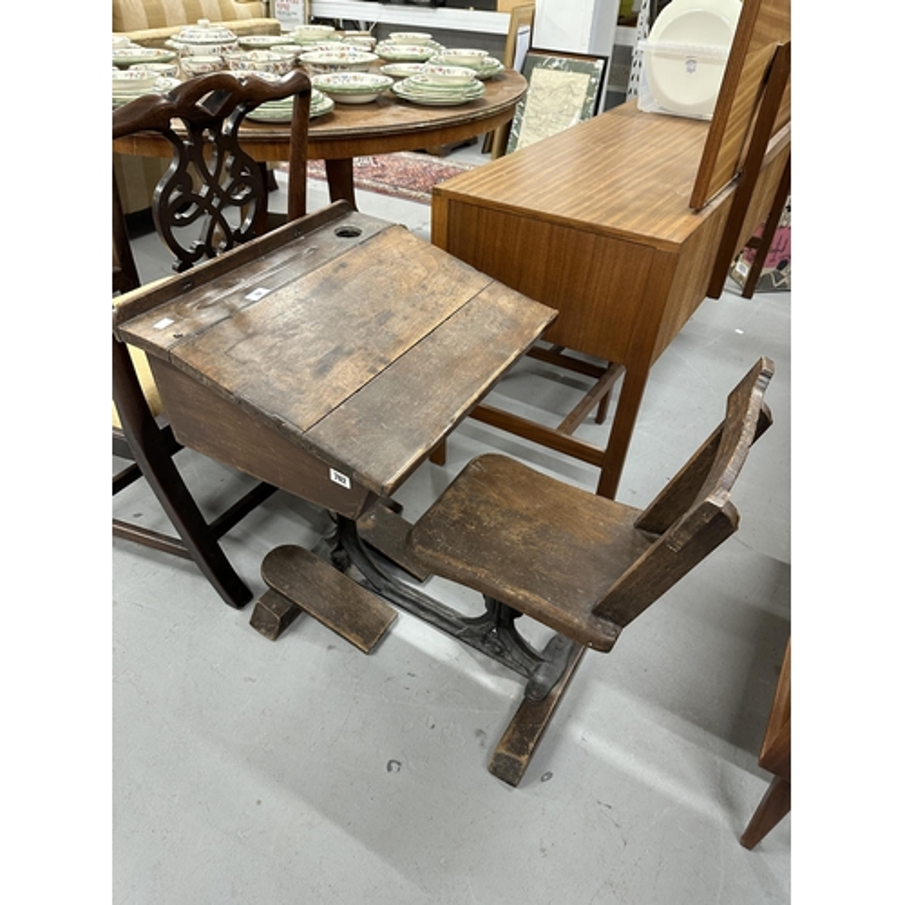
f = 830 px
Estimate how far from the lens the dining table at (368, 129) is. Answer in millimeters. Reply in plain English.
The camera is separated from the dining table at (368, 129) by 1986 mm.

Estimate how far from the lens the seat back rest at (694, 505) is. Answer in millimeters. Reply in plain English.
The camera is separated from the seat back rest at (694, 505) by 1091 mm.

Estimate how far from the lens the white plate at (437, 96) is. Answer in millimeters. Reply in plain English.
The camera is separated from the white plate at (437, 96) by 2177 mm.

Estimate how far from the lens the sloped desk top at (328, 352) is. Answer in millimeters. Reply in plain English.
The camera is separated from the sloped desk top at (328, 352) by 1322 mm.

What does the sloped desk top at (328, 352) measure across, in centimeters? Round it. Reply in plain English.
The sloped desk top at (328, 352) is roughly 65 cm across.

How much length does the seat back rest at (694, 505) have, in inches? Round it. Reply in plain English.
Measured end to end, the seat back rest at (694, 505) is approximately 16 in.

